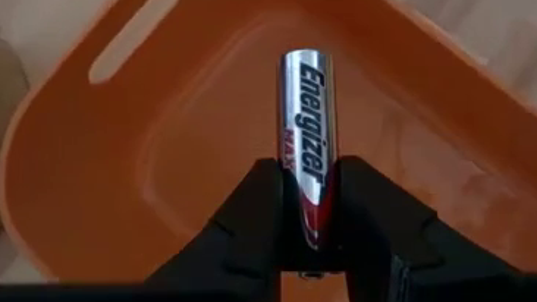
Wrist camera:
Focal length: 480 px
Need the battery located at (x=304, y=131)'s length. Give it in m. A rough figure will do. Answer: Maybe 0.04m.
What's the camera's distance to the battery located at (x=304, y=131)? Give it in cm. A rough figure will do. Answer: Depth: 10cm.
